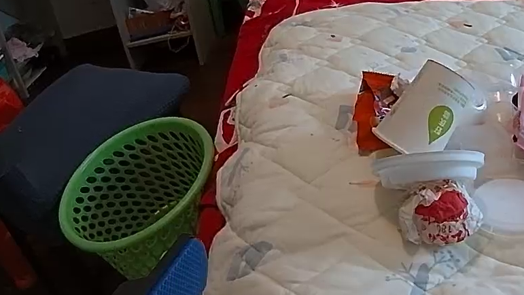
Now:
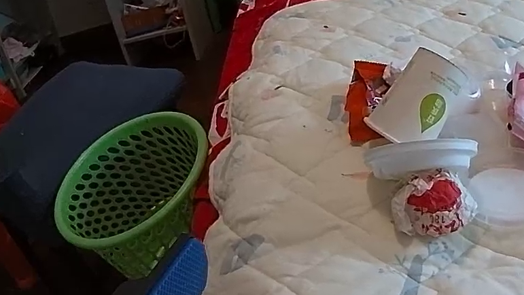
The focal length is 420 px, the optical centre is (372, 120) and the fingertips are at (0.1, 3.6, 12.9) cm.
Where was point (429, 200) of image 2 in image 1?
[437, 210]
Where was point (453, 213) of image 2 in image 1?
[460, 223]
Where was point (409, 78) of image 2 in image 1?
[417, 90]
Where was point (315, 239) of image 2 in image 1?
[321, 246]
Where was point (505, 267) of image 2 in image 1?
[509, 276]
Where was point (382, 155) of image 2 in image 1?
[390, 165]
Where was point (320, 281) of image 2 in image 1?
[326, 287]
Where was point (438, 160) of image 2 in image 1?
[445, 171]
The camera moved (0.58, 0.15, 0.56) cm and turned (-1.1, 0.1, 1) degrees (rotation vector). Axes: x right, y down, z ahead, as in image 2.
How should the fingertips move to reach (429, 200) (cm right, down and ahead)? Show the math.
Same point in image 1: (437, 210)
Lens distortion: small
Corrected for the turn = (437, 210) rotated by (1.1, -0.1, -1) degrees = (437, 200)
Parallax in x = 437 - 429 = 8 px, too small to triangulate
Depth ~ 29.2 cm
Right of the camera ~ 4.1 cm
Down from the camera ~ 5.7 cm
From the fingertips = (right, down, depth) - fingertips = (4.1, 5.7, 29.2) - (0.1, 3.6, 12.9) = (4.0, 2.1, 16.3) cm
Between the fingers? no
